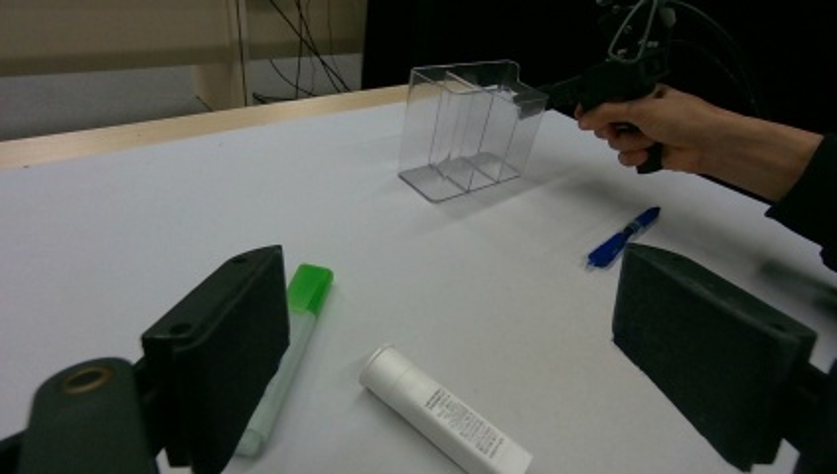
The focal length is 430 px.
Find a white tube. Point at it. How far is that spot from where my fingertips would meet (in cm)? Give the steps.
Where the fingertips would meet: at (455, 265), depth ≈ 11.4 cm
White tube: at (445, 409), depth ≈ 20.2 cm
Forward = object depth - fingertip depth = 20.2 - 11.4 = 8.8 cm
Right of the fingertips ≈ 0.3 cm
Down from the fingertips ≈ 7.4 cm
Distance = √(forward² + right² + down²) = √(8.8² + 0.3² + 7.4²) = 11.5 cm
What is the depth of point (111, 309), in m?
0.24
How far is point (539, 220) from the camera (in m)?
0.39
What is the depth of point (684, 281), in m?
0.08
